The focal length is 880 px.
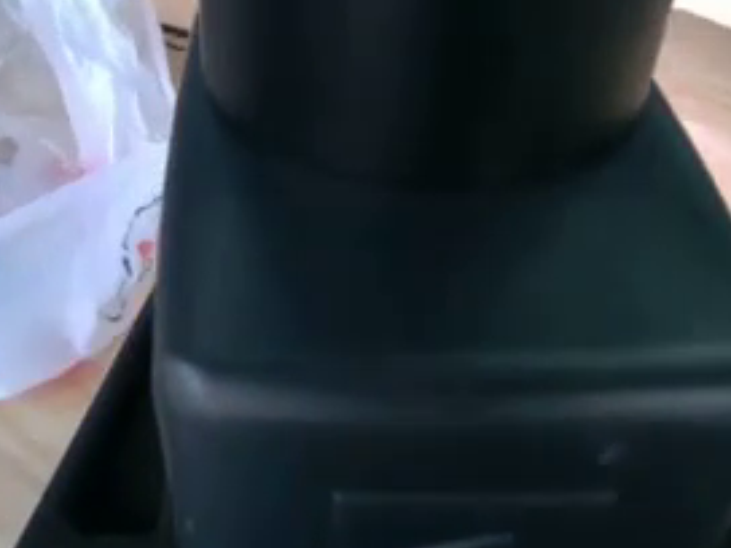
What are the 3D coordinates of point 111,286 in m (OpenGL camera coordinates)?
(-0.096, -0.005, -0.323)

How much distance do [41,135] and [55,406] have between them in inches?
6.88

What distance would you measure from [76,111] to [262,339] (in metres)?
0.392

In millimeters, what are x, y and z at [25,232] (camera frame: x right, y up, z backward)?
(-127, 15, -317)

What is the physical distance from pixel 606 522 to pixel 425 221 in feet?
0.076

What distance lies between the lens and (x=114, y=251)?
0.331m

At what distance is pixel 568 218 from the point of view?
0.061m

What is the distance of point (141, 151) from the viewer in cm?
36.2

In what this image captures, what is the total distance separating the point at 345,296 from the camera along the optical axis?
0.055 metres

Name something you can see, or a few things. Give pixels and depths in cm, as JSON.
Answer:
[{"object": "black bottle", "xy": [442, 358], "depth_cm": 5.2}]

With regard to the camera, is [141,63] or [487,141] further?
[141,63]

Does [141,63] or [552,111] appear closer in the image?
[552,111]

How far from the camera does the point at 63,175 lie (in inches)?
16.10

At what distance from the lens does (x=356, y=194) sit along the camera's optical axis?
6.1 centimetres

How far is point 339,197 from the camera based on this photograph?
6.1 centimetres

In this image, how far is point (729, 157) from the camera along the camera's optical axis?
1.575ft

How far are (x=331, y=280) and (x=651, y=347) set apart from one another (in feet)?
0.064
